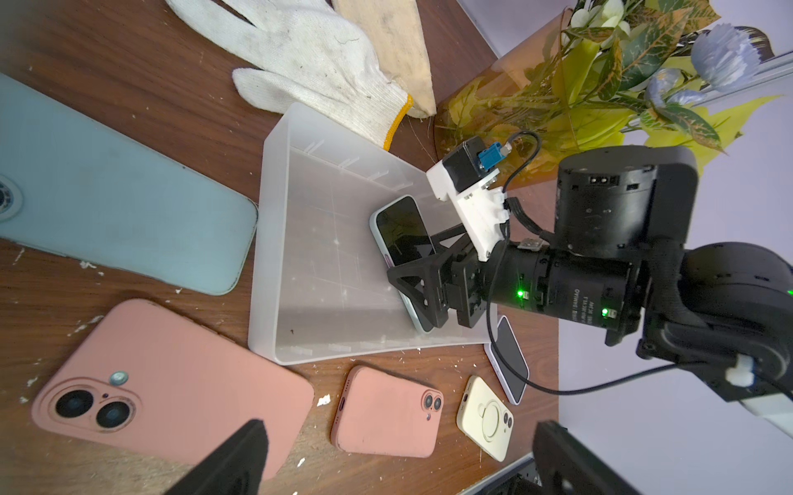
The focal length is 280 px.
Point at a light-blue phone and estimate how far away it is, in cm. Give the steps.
Pixel: (100, 201)
Opposite edges: (77, 259), (136, 142)
Size in the image = sqrt((136 - 77)**2 + (259 - 142)**2) = 131 px
True size ~ 7.5 cm
Distance = focal length * true size / size in the image = 280 * 7.5 / 131 = 16.0 cm
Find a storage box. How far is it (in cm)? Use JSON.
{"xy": [326, 303], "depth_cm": 26.9}
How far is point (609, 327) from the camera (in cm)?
19.2
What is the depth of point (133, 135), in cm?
18.4
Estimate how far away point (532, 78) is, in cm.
31.1
